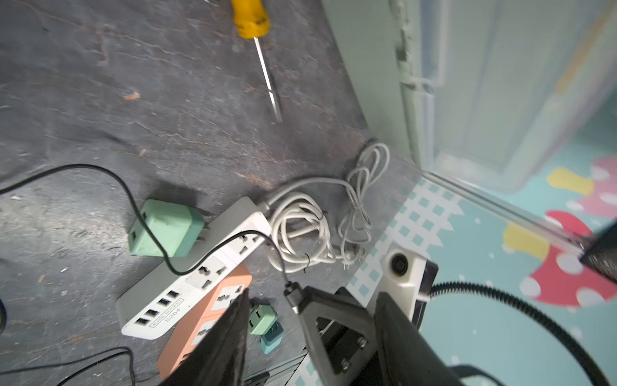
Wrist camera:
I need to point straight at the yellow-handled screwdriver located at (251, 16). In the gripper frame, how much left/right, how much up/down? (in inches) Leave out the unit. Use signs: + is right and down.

[-1.7, -4.8]

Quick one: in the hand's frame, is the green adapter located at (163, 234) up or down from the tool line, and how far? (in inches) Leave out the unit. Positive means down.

1.1

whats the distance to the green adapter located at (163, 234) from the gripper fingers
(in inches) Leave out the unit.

6.1

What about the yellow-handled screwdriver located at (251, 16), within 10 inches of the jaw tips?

yes

